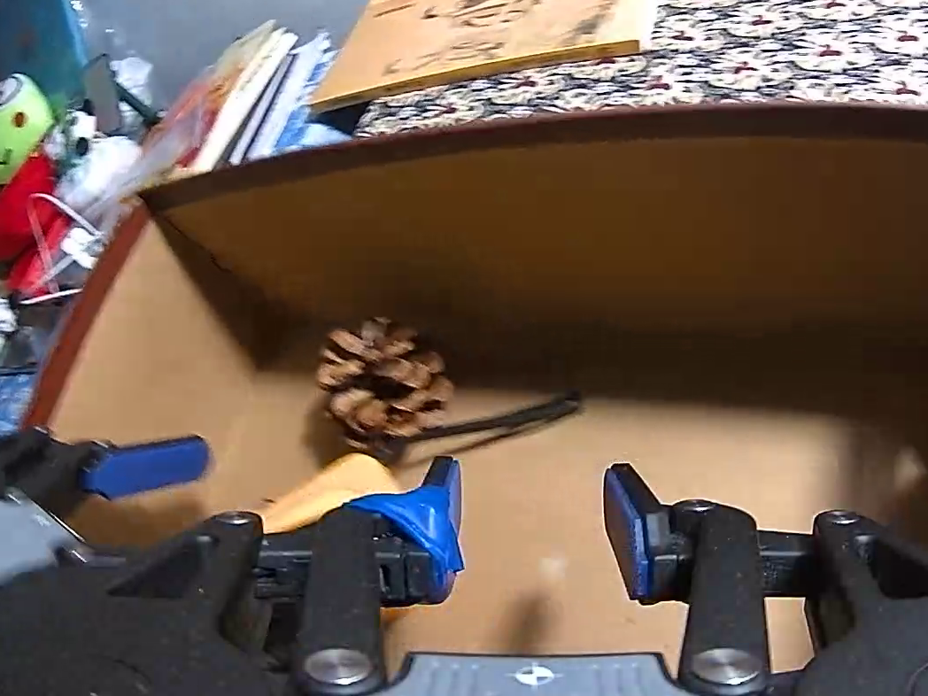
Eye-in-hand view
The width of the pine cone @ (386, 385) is 1.8in.
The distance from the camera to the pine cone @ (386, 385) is 9.6in.
